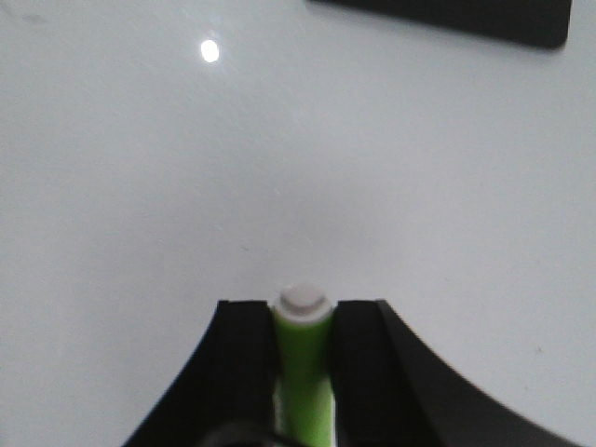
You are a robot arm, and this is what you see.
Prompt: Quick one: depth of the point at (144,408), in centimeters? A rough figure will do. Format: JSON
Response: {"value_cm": 25}

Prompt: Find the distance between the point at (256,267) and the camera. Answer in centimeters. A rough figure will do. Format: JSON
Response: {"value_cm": 27}

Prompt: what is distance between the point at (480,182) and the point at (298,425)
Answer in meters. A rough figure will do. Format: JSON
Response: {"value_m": 0.21}

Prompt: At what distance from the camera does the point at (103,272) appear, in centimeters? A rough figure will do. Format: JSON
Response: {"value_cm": 27}

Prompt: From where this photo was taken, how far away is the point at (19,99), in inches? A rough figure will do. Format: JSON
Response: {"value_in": 11}

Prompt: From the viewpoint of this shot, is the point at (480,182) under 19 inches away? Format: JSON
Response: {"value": true}

